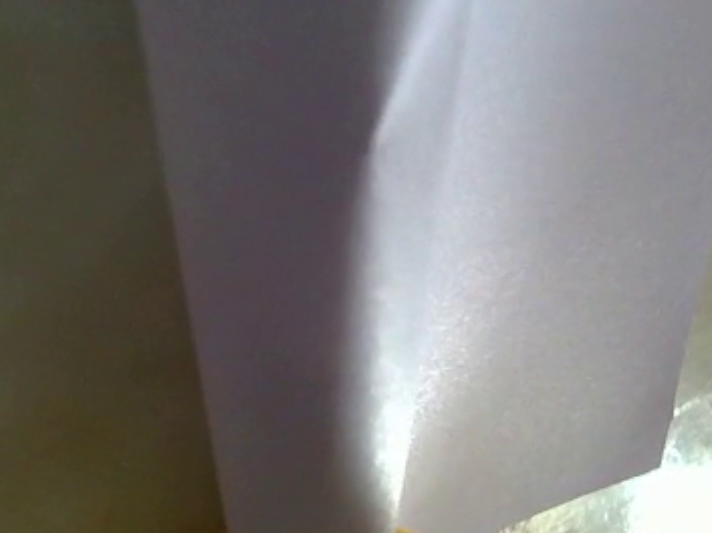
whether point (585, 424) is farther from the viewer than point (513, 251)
Yes.
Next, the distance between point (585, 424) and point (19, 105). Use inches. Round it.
Roughly 4 in.
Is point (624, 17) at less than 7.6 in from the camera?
Yes.
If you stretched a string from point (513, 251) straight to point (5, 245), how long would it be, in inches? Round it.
Roughly 2 in.
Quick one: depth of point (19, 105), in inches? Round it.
Roughly 2 in.
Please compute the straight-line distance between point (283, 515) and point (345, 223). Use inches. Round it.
Roughly 1 in.
